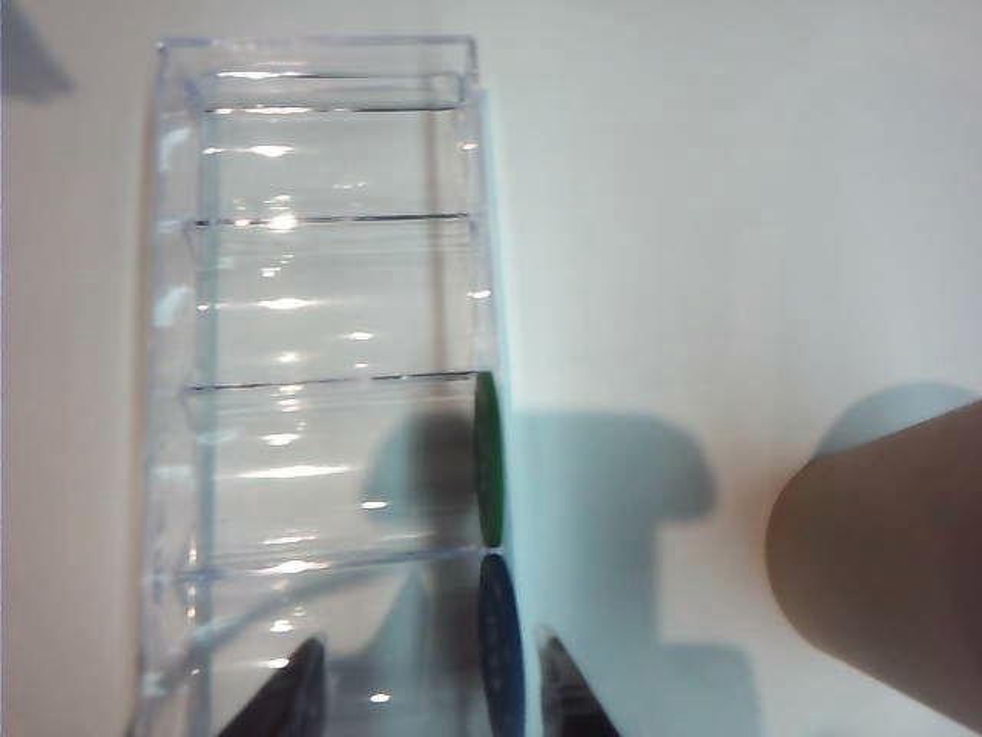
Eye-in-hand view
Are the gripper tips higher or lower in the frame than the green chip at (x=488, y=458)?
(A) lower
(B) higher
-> (A) lower
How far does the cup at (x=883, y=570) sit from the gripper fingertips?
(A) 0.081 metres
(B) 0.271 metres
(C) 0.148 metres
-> (A) 0.081 metres
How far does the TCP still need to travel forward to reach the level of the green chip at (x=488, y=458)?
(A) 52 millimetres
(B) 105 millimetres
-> (A) 52 millimetres
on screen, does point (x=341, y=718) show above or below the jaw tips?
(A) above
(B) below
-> (B) below
